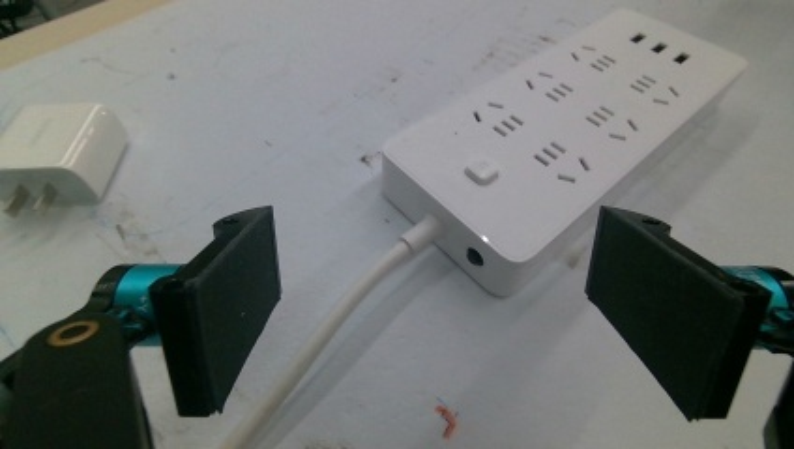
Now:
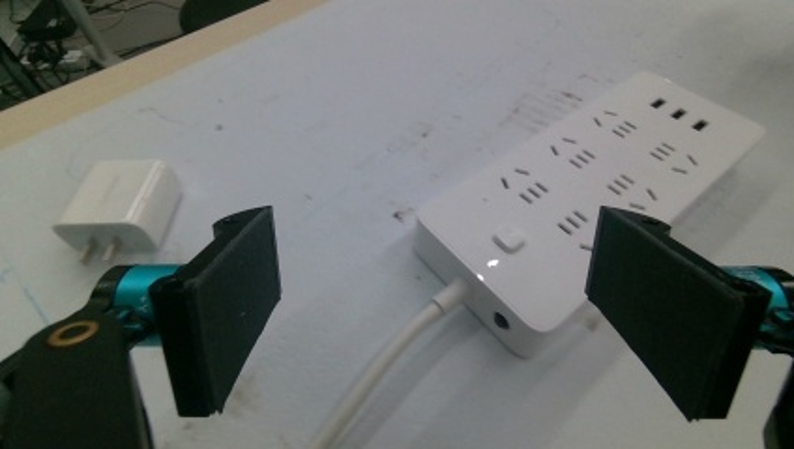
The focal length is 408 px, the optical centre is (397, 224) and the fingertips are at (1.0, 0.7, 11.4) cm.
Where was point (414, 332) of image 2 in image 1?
[381, 272]
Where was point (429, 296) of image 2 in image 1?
[398, 235]
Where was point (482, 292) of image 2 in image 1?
[454, 229]
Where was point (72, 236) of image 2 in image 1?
out of view
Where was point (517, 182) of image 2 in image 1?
[490, 115]
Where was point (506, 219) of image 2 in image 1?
[479, 152]
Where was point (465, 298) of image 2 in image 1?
[436, 237]
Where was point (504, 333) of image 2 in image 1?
[479, 271]
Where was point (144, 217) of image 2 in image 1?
[81, 163]
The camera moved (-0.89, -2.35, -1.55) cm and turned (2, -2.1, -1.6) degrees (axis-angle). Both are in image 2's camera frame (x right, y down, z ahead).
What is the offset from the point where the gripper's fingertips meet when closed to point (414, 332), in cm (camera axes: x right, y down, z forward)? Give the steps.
In image 1: (381, 272)
Lens distortion: small
Corrected for the turn = (381, 272) rotated by (-2, 2.1, 1.6) degrees = (394, 286)
Disparity in y = 286 − 332 = -46 px
Pixels from centre = 286 − 224 = 62 px
Depth = (focal length × move down − pixels from centre × move ahead) ÷ disparity = (408 × (-2.35) − 62 × (-1.55)) ÷ (-46) = (-958.8 − (-96.1)) ÷ (-46) = -862.7 ÷ (-46) = 18.8 cm
Right of the camera = (x − centre x) × depth ÷ focal length = (414 − 397) × 18.8 ÷ 408 = 0.8 cm
Down from the camera = (y − centre y) × depth ÷ focal length = (332 − 224) × 18.8 ÷ 408 = 5.0 cm
From the fingertips = (right, down, depth) − fingertips = (0.8, 5.0, 18.8) − (1.0, 0.7, 11.4) = (-0.2, 4.3, 7.4) cm
Between the fingers? no
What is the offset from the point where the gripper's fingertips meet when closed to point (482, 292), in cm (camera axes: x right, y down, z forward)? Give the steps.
In image 1: (454, 229)
Lens distortion: small
Corrected for the turn = (454, 229) rotated by (-2, 2.1, 1.6) degrees = (469, 245)
Disparity in y = 245 − 292 = -47 px
Pixels from centre = 245 − 224 = 21 px
Depth = (focal length × move down − pixels from centre × move ahead) ÷ disparity = (408 × (-2.35) − 21 × (-1.55)) ÷ (-47) = (-958.8 − (-32.55)) ÷ (-47) = -926.25 ÷ (-47) = 19.7 cm
Right of the camera = (x − centre x) × depth ÷ focal length = (482 − 397) × 19.7 ÷ 408 = 4.1 cm
Down from the camera = (y − centre y) × depth ÷ focal length = (292 − 224) × 19.7 ÷ 408 = 3.3 cm
From the fingertips = (right, down, depth) − fingertips = (4.1, 3.3, 19.7) − (1.0, 0.7, 11.4) = (3.1, 2.6, 8.3) cm
Between the fingers? no
